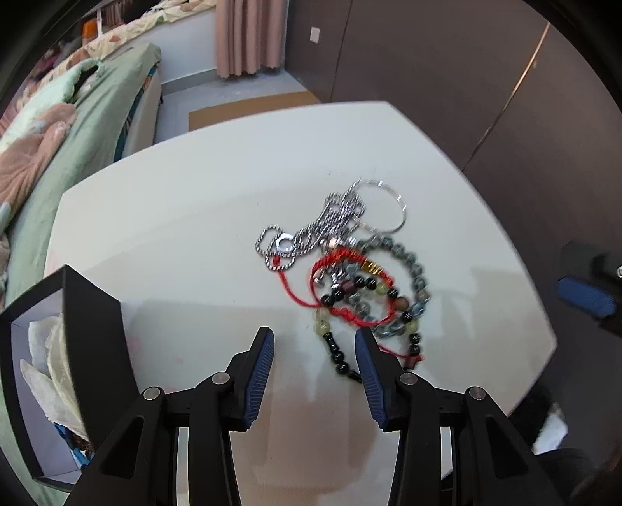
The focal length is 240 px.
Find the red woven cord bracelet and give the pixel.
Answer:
(342,311)

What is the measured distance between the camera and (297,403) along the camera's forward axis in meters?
0.12

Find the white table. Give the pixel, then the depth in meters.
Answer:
(194,202), 0.162 meters

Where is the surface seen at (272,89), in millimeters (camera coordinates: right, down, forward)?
(-230, -1027, 1062)

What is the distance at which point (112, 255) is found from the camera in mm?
136

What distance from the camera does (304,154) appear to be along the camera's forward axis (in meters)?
0.20

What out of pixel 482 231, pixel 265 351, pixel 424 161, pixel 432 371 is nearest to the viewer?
pixel 265 351

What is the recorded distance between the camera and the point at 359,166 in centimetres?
19.5

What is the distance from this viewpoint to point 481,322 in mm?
145

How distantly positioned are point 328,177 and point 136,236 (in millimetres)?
160

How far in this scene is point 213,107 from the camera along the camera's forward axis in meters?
0.95

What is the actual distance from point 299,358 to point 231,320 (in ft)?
0.15

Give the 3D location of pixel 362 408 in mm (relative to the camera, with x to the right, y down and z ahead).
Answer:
(28, 78, 118)

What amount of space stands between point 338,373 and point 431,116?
0.71 metres

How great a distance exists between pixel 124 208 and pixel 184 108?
1260mm

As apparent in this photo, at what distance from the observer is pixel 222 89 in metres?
1.05

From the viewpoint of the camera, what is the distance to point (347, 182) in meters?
0.18

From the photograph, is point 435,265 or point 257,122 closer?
point 435,265

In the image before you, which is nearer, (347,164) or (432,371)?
(432,371)
